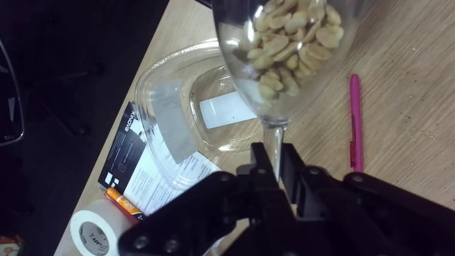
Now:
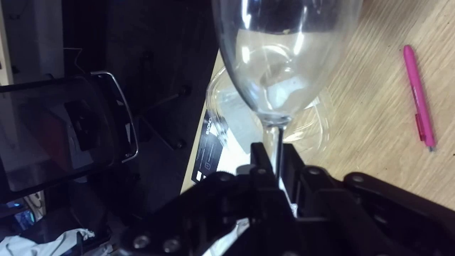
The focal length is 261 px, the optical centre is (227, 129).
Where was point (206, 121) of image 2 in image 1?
[127, 116]
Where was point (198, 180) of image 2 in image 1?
[107, 182]
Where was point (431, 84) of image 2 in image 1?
[367, 115]
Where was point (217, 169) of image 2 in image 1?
[134, 173]
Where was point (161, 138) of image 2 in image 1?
[59, 120]
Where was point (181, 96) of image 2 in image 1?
[91, 76]
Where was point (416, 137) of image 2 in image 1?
[346, 163]
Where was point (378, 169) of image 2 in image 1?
hidden
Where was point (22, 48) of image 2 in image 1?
out of view
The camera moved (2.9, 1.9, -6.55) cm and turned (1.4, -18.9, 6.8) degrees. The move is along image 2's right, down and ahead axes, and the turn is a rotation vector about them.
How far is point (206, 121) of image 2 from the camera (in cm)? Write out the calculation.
Match in image 1: (127, 116)
Lens distortion: small
Corrected for the turn = (127, 116) rotated by (-1.4, 18.9, -6.8) degrees = (217, 129)
Parallax in x = 217 - 206 = 11 px
Pixels from centre = 217 - 227 = -10 px
Depth = (focal length × move right - pixels from centre × move ahead) / parallax = (261 × 2.9 - (-10) × (-6.55)) / 11 = (756.9 - 65.5) / 11 = 691.4 / 11 = 62.9 cm
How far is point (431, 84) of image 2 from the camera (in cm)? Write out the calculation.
Match in image 1: (367, 115)
Lens distortion: small
Corrected for the turn = (367, 115) rotated by (-1.4, 18.9, -6.8) degrees = (504, 91)
Parallax in x = 504 - 431 = 73 px
Pixels from centre = 504 - 227 = 277 px
Depth = (focal length × move right - pixels from centre × move ahead) / parallax = (261 × 2.9 - 277 × (-6.55)) / 73 = (756.9 - (-1814.35)) / 73 = 2571.25 / 73 = 35.2 cm
